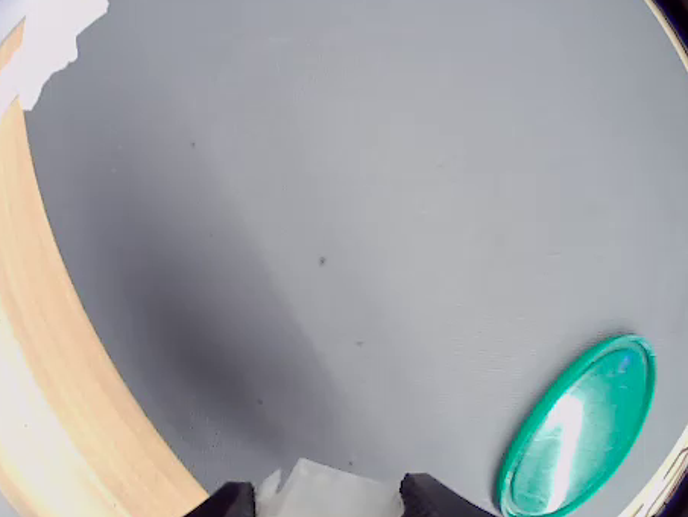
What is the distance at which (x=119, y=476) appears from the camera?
0.346 feet

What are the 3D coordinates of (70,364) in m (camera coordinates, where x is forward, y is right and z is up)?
(0.102, -0.084, -0.033)

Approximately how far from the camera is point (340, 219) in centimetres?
10.4

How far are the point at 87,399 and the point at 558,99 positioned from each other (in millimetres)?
175

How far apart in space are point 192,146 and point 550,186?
99 mm

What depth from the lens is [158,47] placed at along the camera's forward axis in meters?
0.10

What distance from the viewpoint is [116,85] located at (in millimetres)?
97

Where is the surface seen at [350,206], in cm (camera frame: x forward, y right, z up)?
(10.4, 0.1, 1.3)

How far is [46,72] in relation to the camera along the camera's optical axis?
0.304 feet

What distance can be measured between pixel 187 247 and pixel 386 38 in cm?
7.6

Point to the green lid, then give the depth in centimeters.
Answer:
[579,431], 11.4 centimeters

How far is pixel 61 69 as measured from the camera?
0.307 feet

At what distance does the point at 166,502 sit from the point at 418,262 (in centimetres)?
11.2

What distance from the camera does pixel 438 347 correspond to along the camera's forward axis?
0.11 metres

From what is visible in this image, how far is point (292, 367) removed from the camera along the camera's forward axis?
0.11 meters
